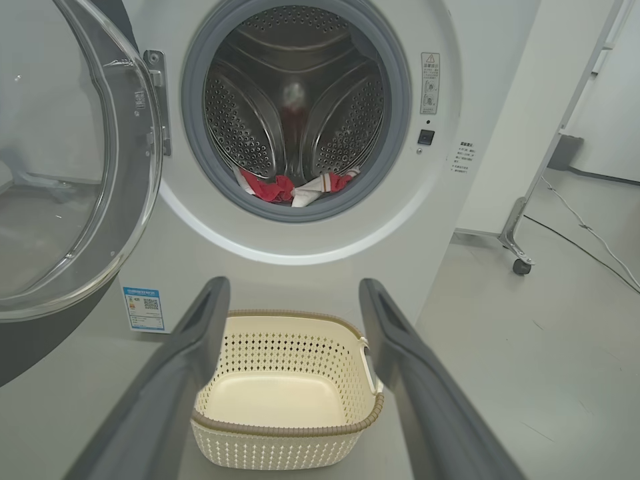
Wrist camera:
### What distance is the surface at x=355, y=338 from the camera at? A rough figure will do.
Approximately 55 centimeters

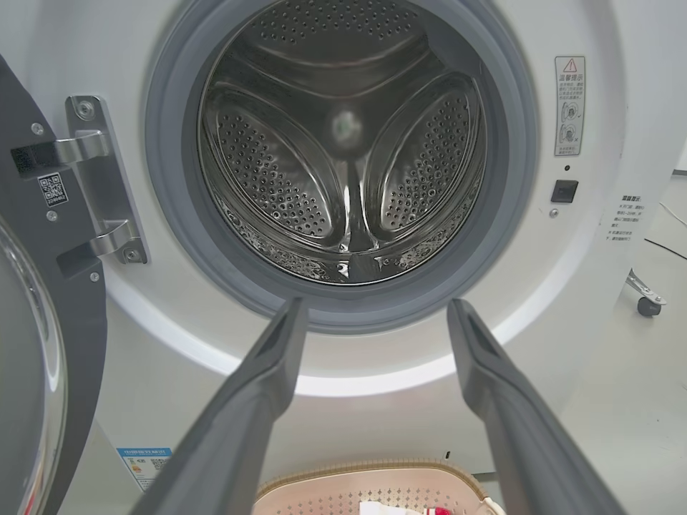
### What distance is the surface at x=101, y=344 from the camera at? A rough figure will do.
Approximately 28 centimeters

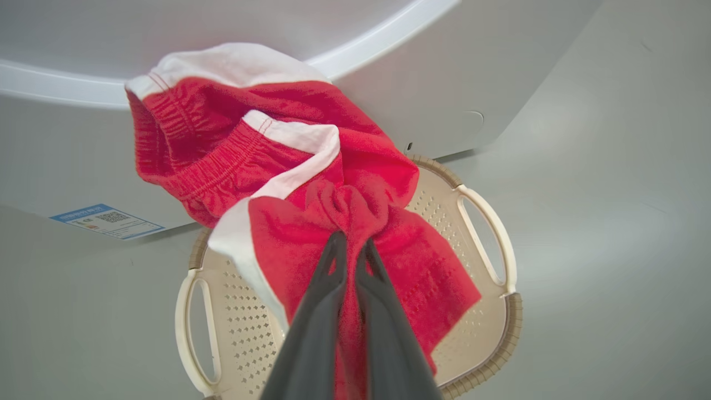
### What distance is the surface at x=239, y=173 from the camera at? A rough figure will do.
Approximately 15 centimeters

